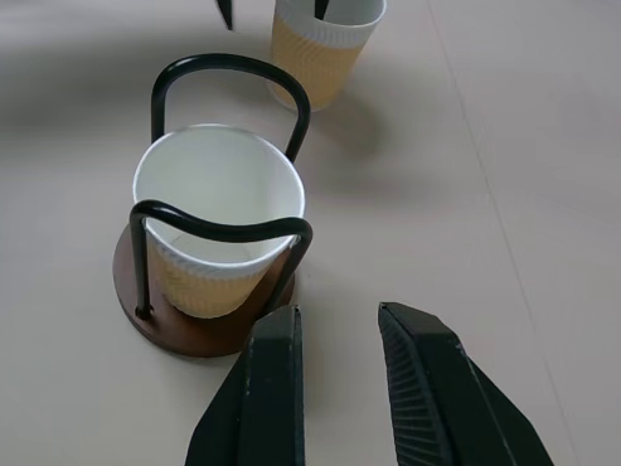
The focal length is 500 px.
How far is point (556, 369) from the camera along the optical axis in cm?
34.0

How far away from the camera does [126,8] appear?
1.255ft

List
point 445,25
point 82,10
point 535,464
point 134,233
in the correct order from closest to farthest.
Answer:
point 535,464, point 134,233, point 82,10, point 445,25

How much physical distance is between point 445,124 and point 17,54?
0.33 meters

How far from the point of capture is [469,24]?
0.51 meters

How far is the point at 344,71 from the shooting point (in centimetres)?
36.1

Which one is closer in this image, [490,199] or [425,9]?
[490,199]

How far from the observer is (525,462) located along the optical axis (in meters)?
0.06

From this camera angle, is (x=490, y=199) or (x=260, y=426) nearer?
(x=260, y=426)

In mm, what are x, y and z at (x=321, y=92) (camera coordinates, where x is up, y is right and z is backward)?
(103, 8, -371)

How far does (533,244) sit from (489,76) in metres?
0.18

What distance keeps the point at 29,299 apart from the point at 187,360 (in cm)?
9.1

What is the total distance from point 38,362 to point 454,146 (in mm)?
337

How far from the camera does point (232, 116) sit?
359 millimetres

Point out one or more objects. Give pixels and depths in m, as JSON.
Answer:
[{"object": "holder", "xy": [213, 324], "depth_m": 0.271}]

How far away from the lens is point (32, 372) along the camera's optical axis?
242 mm

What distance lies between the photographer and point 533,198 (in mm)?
414

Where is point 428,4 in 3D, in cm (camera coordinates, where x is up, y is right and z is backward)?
(22.7, 11.7, -50.8)
